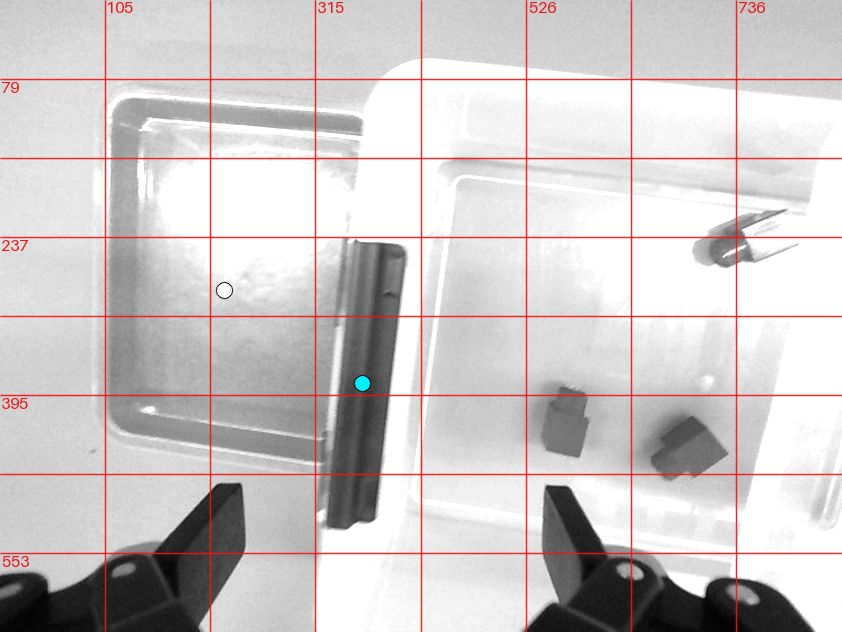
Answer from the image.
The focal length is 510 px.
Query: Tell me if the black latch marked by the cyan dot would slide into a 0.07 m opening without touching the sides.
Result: yes
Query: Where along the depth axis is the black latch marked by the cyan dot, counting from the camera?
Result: 0.307 m
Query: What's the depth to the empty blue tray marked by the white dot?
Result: 0.483 m
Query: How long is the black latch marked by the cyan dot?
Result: 0.178 m
